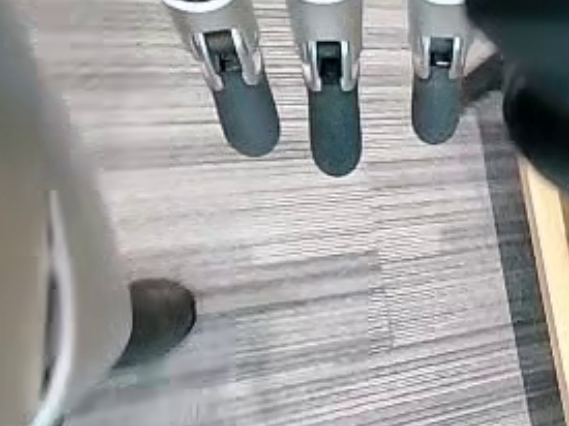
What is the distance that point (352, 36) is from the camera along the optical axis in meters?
0.151

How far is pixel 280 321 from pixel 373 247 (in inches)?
4.69

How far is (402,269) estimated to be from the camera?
62.0cm

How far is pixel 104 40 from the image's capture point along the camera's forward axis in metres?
0.586

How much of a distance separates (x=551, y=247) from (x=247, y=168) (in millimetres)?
293

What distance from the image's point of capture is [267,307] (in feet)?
1.906

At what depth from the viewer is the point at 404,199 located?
63.3 centimetres

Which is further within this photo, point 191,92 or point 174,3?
point 191,92

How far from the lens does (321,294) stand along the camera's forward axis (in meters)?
0.595

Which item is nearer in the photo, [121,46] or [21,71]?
[21,71]

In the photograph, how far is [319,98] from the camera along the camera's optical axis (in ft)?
0.543

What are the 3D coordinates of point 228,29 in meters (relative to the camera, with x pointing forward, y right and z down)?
(0.137, -0.011, -0.038)

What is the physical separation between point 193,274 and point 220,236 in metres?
0.041

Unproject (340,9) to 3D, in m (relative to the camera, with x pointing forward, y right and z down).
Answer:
(0.137, 0.013, -0.044)

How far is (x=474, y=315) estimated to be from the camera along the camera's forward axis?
2.067ft

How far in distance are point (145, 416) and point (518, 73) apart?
0.534 m

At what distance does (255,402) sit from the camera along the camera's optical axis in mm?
564

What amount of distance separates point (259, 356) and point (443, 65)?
453 millimetres

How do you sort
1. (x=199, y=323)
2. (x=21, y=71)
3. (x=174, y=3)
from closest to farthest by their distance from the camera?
(x=174, y=3), (x=21, y=71), (x=199, y=323)

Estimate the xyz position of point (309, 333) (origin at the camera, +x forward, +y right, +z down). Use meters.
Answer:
(0.586, 0.025, 0.115)

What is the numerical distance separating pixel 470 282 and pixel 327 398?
0.194 metres

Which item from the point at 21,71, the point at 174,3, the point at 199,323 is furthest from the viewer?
the point at 199,323
